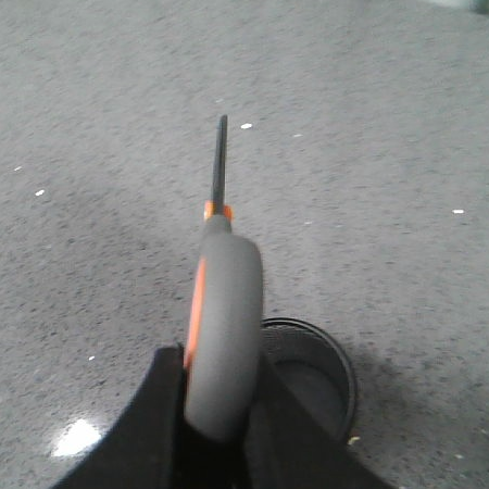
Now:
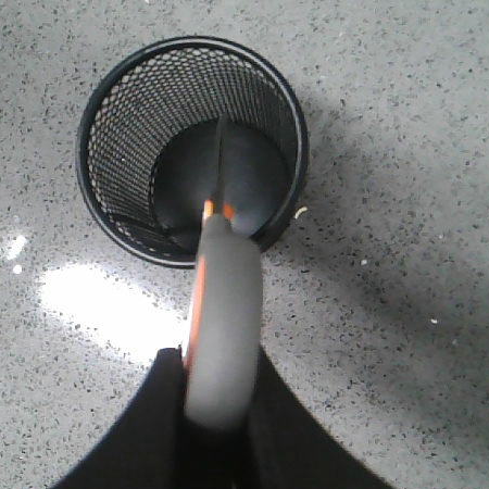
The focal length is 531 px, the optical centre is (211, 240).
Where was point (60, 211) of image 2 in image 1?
hidden
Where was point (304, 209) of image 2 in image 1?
[357, 438]
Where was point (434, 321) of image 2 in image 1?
out of view
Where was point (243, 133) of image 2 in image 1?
[314, 372]
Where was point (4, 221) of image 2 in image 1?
hidden
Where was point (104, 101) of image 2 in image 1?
hidden
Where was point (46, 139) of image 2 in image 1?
hidden
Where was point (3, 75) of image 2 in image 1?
[151, 310]
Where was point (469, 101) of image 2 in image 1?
[482, 373]
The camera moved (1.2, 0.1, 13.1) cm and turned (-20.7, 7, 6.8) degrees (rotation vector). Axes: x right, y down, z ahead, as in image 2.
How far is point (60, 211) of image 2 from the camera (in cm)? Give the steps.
Same point in image 1: hidden, so can't triangulate
Depth ≈ 30.6 cm
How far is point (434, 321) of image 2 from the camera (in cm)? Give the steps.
Same point in image 1: out of view, so can't triangulate
Depth ≈ 27.4 cm
